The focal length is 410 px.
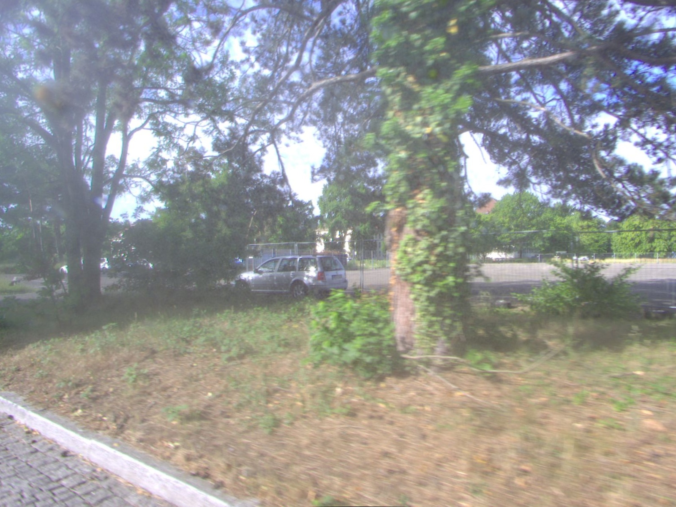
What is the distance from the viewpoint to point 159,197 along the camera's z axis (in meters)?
12.7

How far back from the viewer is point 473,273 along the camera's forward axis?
4107 millimetres

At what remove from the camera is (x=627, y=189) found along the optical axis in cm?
829

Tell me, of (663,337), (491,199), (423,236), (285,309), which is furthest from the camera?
(491,199)

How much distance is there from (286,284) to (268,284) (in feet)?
2.54

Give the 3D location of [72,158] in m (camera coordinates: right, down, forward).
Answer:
(-5.86, -2.03, 9.53)

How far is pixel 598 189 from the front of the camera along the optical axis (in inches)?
431

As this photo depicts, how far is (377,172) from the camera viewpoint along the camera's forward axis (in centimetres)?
1448

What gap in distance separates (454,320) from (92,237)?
33.8 feet

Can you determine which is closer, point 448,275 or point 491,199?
point 448,275

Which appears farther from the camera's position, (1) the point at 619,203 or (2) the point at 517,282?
(2) the point at 517,282

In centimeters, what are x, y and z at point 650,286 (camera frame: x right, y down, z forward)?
(1387, 141, 1770)

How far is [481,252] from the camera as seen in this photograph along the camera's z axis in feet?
13.1

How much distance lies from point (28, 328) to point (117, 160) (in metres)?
5.98

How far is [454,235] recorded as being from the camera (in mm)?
3794

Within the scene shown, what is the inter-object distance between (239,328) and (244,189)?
575 cm

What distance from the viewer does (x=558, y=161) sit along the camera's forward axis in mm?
11654

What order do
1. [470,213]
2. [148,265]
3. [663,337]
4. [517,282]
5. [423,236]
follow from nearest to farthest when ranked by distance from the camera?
1. [423,236]
2. [470,213]
3. [663,337]
4. [148,265]
5. [517,282]

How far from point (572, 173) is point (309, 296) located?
8.50 m

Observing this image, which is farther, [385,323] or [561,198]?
[561,198]

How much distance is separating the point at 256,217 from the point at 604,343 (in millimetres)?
9343

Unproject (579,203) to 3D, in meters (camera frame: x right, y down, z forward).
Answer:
(7.43, -1.48, 12.44)

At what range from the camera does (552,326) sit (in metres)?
6.07
